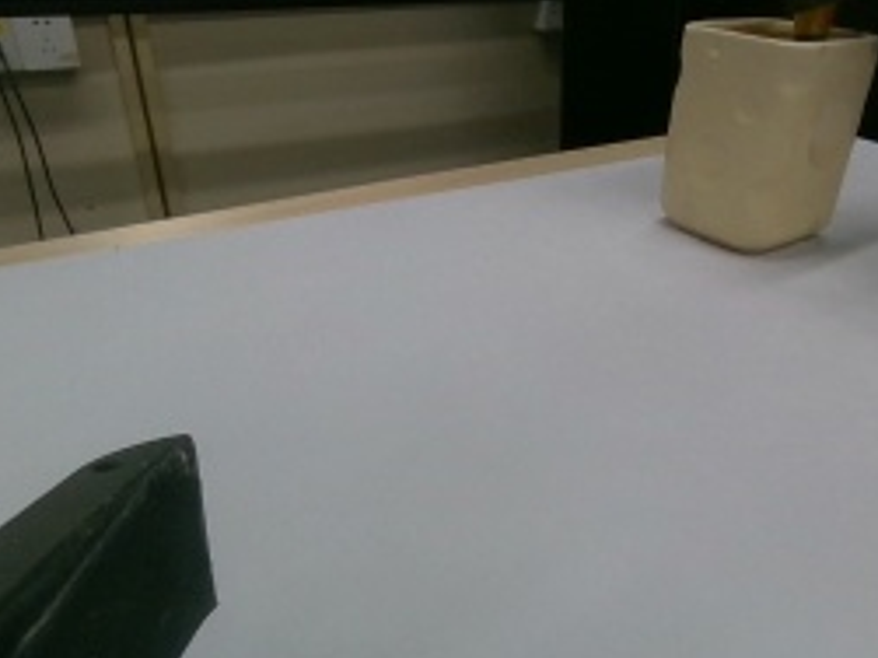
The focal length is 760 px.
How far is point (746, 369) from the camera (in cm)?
31.7
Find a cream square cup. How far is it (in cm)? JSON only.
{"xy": [771, 89], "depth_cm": 37.1}
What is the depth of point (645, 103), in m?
1.257
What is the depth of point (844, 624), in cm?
20.5
